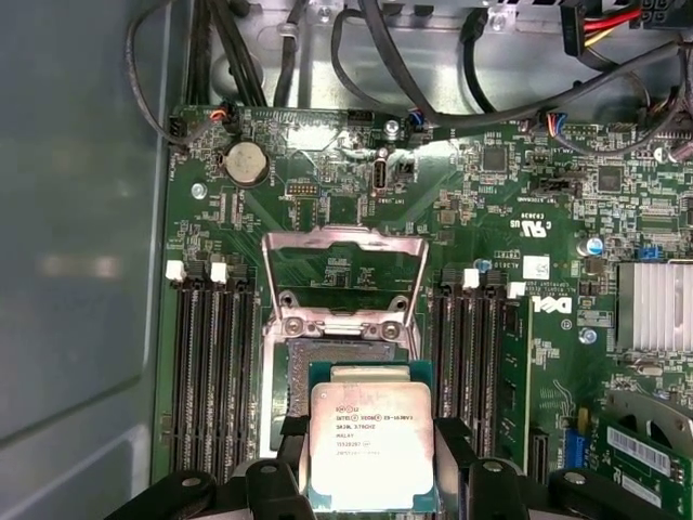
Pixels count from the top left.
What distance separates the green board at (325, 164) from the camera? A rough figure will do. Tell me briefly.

Approximately 213mm.

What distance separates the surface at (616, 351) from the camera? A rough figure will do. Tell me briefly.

Approximately 209mm.

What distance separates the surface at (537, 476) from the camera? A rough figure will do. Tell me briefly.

Approximately 197mm.

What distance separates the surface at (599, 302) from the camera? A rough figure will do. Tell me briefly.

Approximately 210mm.

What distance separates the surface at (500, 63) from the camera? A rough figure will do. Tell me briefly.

Approximately 228mm.

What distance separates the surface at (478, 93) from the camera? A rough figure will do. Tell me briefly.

Approximately 217mm.

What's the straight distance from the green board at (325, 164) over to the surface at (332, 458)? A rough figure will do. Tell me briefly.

Somewhere around 135mm.

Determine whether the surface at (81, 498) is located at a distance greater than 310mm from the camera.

No

